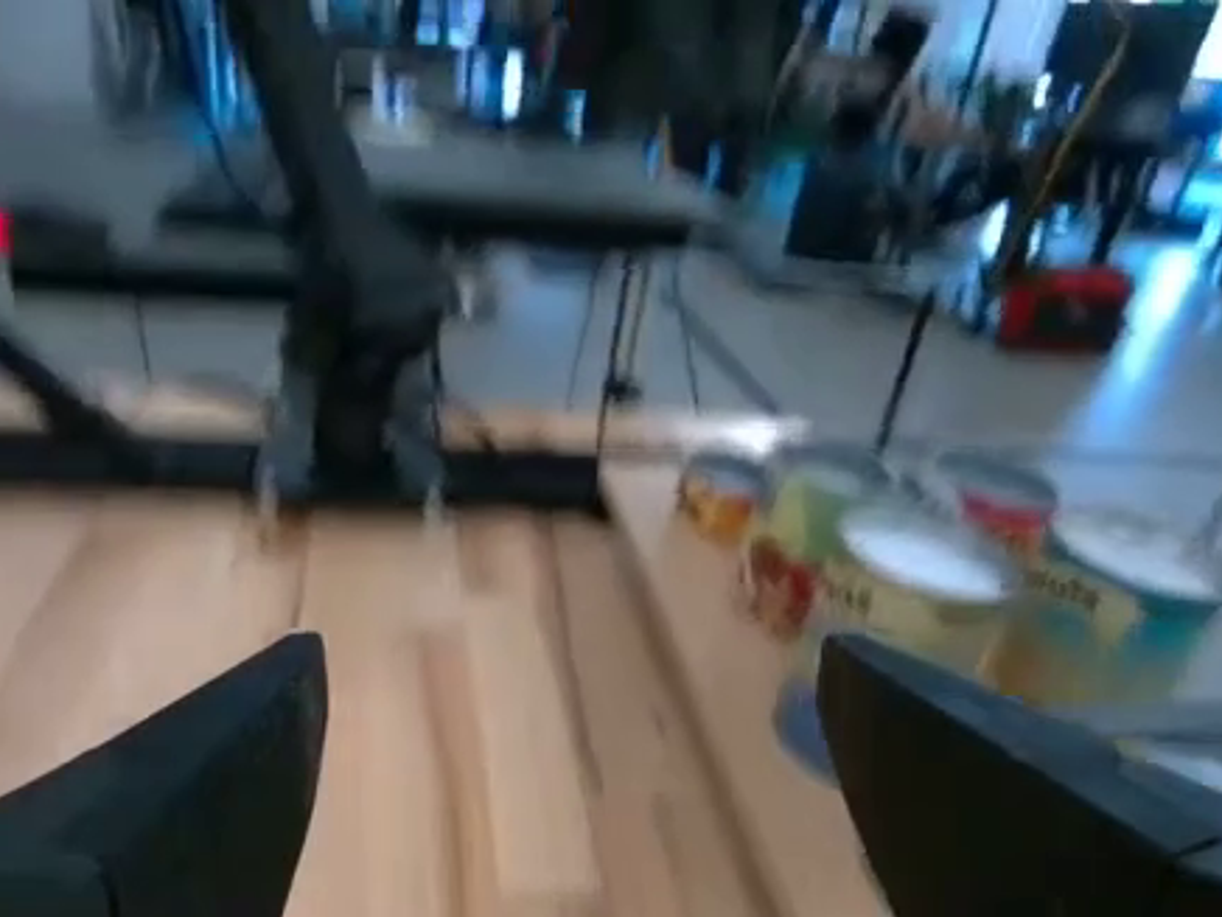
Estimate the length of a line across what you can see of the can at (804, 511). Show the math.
Real size: about 9.3 cm
Opposite edges: (749, 603), (846, 443)
Apparent size = sqrt((846 - 749)^2 + (603 - 443)^2) = 187 px
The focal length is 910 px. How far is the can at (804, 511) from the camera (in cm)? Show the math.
Depth = focal length * real size / apparent size = 910 * 9.3 / 187 = 45.3 cm
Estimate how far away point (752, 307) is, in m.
4.173
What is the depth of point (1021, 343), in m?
4.091
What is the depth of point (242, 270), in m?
0.853
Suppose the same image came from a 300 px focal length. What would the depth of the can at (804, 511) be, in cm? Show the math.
Depth = focal length * real size / apparent size = 300 * 9.3 / 187 = 14.9 cm
